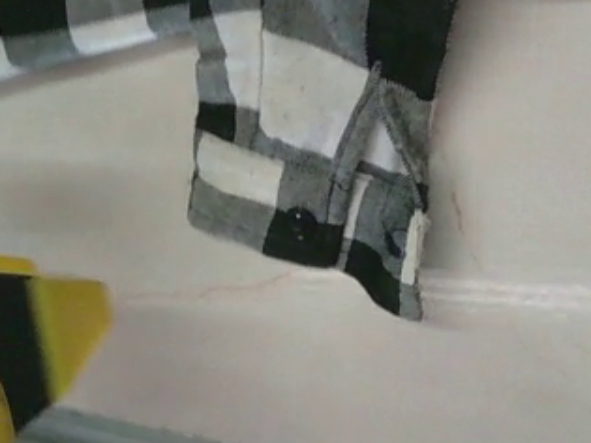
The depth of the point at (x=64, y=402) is 38.9 cm.
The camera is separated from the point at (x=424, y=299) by 27.2 cm.
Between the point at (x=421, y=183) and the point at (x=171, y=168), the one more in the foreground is the point at (x=421, y=183).
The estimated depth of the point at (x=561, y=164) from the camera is 23.2 cm.
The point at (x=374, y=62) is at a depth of 23.4 cm.
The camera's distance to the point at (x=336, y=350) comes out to 29.8 cm.
